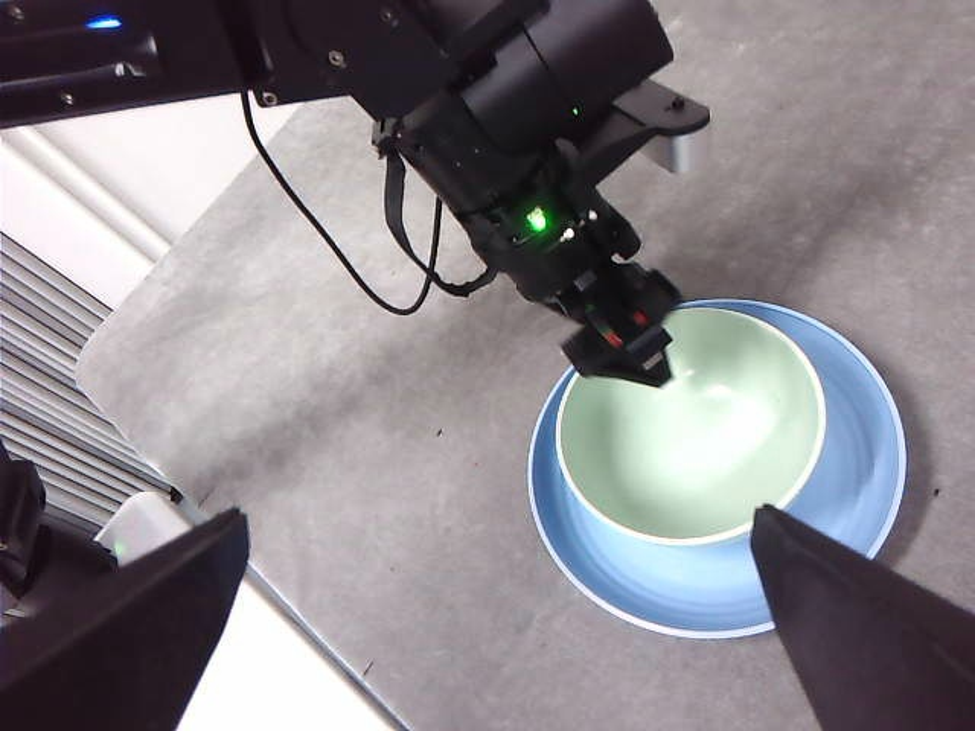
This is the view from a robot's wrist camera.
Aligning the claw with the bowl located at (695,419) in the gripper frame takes 11.5 cm to the right and 10.5 cm down.
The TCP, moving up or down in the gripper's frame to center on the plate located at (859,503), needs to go 11.8 cm down.
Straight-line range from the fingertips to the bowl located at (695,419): 30.5 cm.
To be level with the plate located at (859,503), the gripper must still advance 19.2 cm.
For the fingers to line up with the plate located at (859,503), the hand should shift 17.9 cm to the right.
